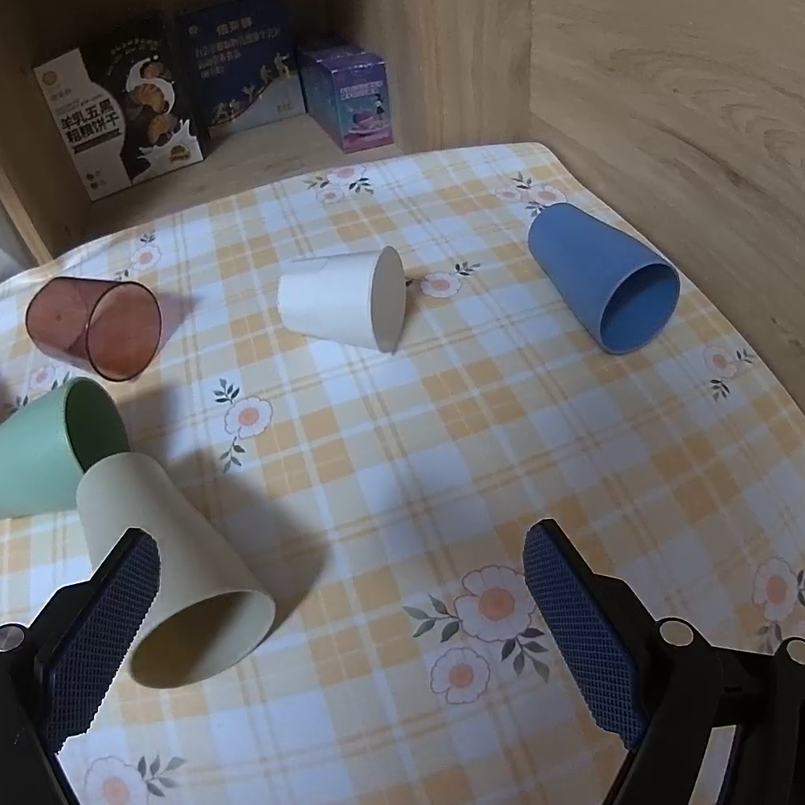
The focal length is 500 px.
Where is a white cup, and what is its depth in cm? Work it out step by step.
Location: (351, 299)
Endpoints: (342, 255), (342, 342)
Span in pixels = 342 - 255 = 87 px
True span ~ 5.4 cm
Depth = focal length * true span / span in pixels = 500 * 5.4 / 87 = 31.0 cm
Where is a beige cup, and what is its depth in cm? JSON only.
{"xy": [199, 643], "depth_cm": 21.8}
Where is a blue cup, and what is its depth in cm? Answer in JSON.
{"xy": [606, 263], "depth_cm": 26.4}
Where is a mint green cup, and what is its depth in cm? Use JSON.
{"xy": [30, 466], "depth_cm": 23.5}
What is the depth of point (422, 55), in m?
0.397
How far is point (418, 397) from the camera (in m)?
0.298
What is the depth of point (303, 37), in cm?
60.6
